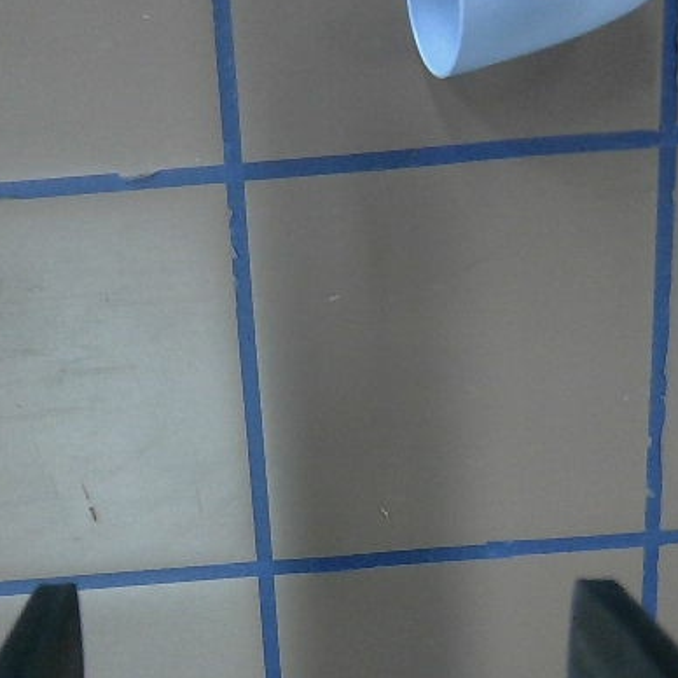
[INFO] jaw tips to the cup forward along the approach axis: 240mm.
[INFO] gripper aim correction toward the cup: Right: 73mm and up: 157mm.
